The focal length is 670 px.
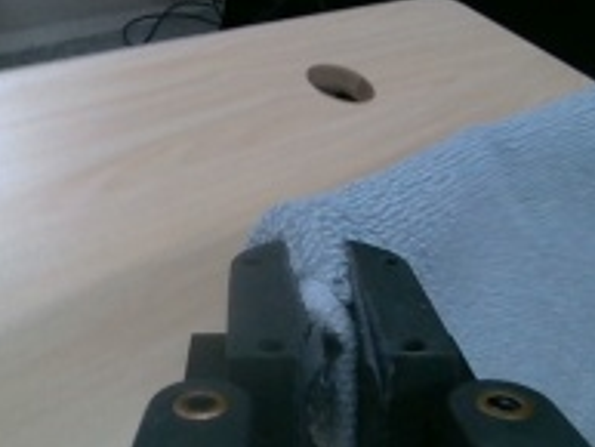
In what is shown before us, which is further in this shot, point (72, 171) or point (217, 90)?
point (217, 90)

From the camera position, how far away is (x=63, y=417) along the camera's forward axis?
0.227m

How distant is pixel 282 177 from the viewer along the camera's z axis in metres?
0.369

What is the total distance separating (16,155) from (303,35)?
0.261m

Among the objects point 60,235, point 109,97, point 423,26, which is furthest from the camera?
point 423,26

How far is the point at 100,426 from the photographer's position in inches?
8.97

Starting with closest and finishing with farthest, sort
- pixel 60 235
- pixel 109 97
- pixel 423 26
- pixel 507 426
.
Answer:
pixel 507 426 → pixel 60 235 → pixel 109 97 → pixel 423 26

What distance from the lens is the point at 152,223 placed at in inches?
12.35

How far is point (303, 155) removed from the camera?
0.390m

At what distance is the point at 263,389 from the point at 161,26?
193.5 centimetres

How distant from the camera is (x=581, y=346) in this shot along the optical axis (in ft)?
0.701

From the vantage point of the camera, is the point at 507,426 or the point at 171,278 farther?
the point at 171,278

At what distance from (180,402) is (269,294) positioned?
2.7 cm

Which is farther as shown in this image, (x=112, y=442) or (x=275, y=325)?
(x=112, y=442)

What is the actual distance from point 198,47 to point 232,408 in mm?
415

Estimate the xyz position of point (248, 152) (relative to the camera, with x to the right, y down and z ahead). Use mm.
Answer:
(-29, -40, 379)

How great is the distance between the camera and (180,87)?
410 mm

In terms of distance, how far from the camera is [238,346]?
0.081 m

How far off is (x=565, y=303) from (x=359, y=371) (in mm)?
143

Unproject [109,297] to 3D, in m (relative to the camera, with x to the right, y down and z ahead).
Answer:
(-0.079, 0.031, 0.273)

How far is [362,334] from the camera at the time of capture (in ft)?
0.297

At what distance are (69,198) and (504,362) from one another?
210 millimetres

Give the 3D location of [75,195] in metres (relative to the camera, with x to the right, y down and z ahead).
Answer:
(-0.106, -0.013, 0.312)
